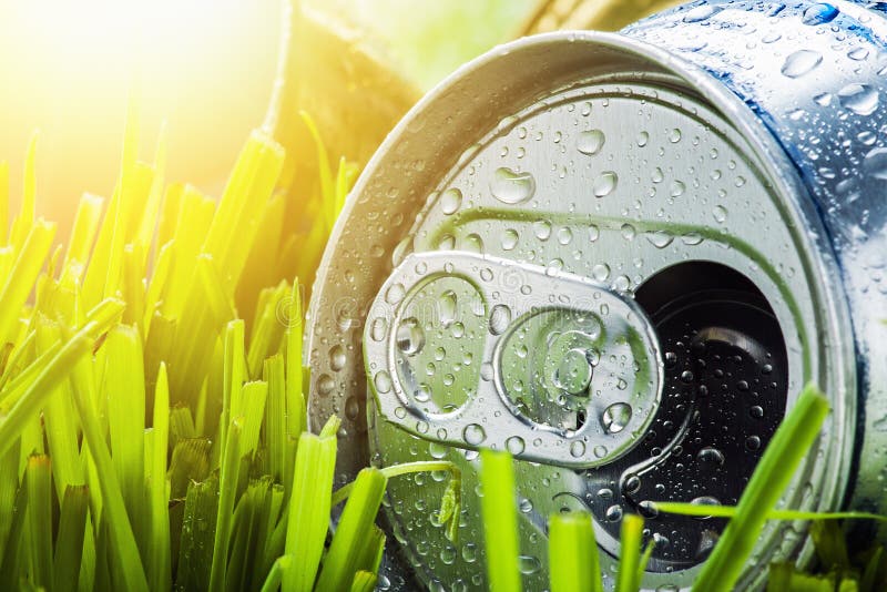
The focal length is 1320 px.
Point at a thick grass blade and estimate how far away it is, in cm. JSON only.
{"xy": [126, 422], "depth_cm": 10.4}
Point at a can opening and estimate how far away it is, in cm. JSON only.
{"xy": [697, 409], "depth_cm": 10.7}
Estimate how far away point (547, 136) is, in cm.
11.1
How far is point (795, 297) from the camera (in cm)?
9.2
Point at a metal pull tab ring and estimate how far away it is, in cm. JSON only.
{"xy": [512, 358], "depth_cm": 11.0}
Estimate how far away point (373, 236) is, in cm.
12.2
